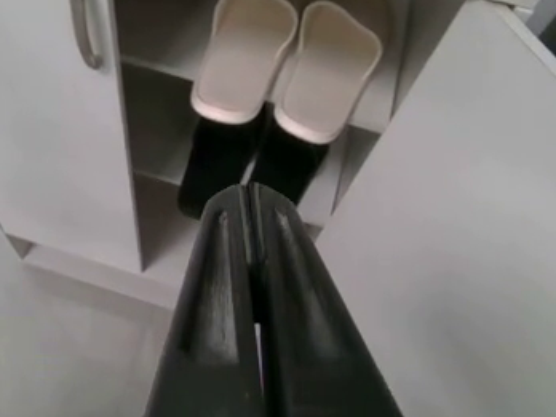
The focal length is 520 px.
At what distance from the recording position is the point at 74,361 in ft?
3.345

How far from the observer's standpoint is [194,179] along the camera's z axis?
79.4 cm

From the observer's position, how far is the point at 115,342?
1.051m

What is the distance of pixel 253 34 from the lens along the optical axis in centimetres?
59.9

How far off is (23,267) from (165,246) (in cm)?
35.2

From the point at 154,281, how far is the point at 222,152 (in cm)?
40.3

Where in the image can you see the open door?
[502, 250]

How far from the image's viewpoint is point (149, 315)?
3.516 ft

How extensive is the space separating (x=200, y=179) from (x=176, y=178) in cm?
4.3

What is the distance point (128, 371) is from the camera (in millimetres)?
1031

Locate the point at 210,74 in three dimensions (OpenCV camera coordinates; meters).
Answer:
(-0.079, -0.151, 0.586)

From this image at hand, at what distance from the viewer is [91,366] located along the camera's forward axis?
40.18 inches

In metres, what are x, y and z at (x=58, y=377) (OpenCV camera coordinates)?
(-0.449, 0.346, 0.999)

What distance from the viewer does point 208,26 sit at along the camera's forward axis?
67.1 cm
